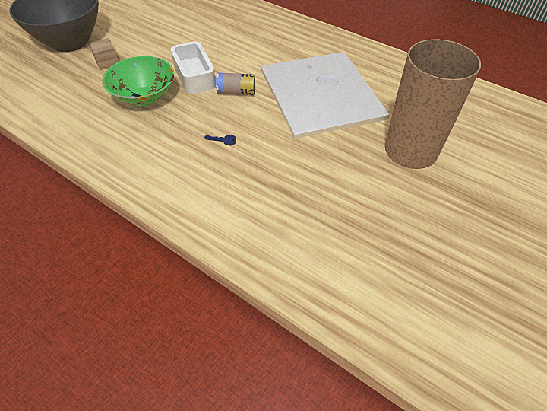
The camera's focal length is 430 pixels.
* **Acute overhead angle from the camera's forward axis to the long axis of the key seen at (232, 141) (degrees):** 81
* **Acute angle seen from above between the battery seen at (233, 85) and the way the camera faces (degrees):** 87
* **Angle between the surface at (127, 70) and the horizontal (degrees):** 54
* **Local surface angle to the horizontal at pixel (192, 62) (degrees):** 1
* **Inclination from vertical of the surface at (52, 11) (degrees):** 31
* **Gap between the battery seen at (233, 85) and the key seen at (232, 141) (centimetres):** 9
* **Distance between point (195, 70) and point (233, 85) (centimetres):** 10
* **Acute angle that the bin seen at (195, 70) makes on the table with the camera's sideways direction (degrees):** 67
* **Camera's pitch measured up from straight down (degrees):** 38
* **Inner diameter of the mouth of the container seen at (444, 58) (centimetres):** 8
